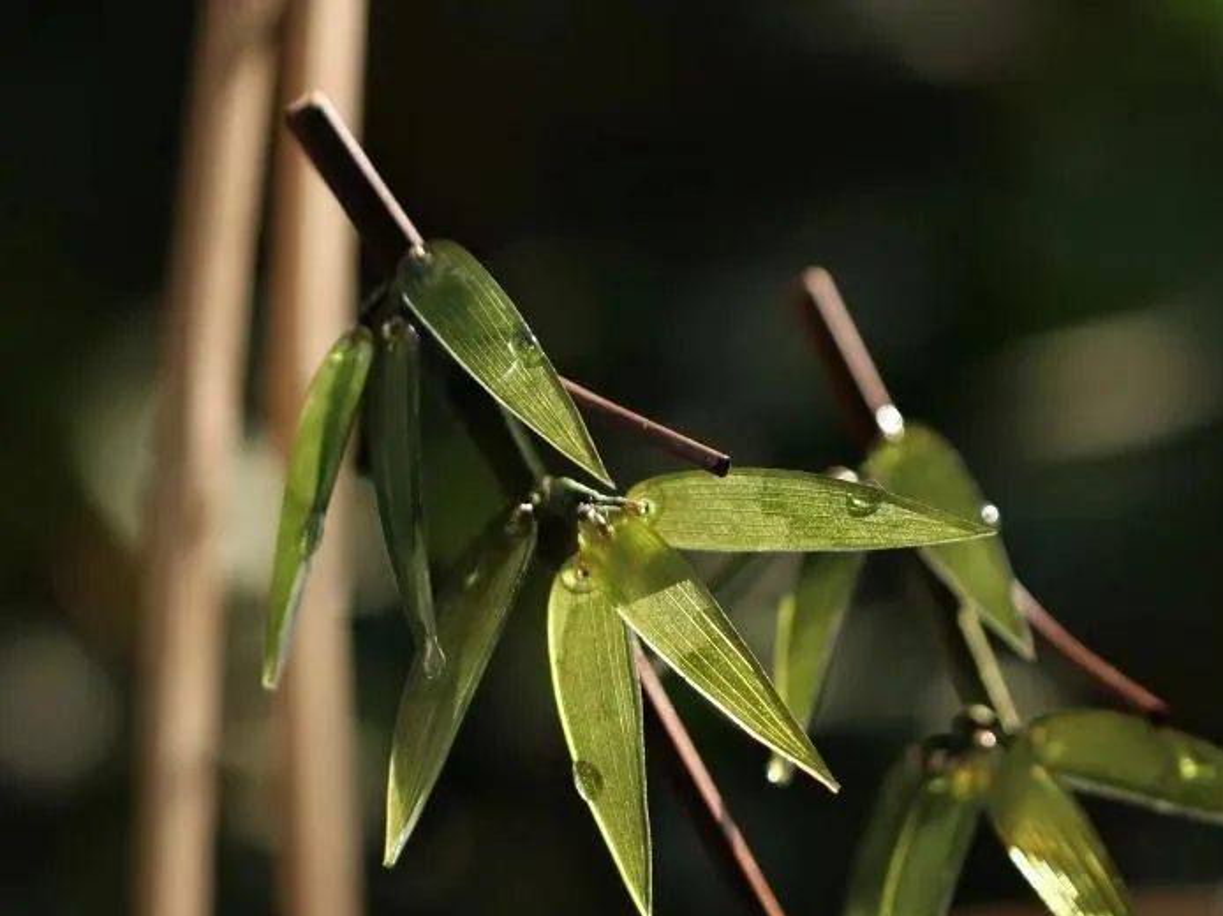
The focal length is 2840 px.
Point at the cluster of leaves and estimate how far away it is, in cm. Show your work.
Location: (566, 539)
Edge pixels: (307, 402), (836, 783)
Size in the image = √((836 - 307)² + (783 - 402)²) = 652 px
Physical size ≈ 5.3 cm
Depth = focal length × physical size / size in the image = 2840 × 5.3 / 652 = 23.1 cm
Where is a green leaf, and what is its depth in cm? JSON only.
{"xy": [601, 719], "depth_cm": 23.1}
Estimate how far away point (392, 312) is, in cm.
24.0
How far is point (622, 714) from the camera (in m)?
0.23
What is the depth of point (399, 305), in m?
0.24
